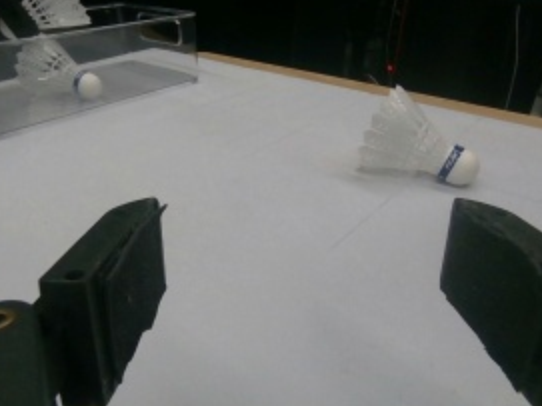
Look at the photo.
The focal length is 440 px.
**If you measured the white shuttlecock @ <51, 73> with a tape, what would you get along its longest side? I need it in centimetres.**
It comes to about 6.2 centimetres.

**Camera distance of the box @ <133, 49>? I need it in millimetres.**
Somewhere near 442 millimetres.

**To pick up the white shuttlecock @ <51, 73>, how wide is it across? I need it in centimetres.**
4.1 centimetres

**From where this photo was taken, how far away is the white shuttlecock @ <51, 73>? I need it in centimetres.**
Close to 39.1 centimetres.

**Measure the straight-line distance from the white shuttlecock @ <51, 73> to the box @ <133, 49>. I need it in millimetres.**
They're about 88 millimetres apart.

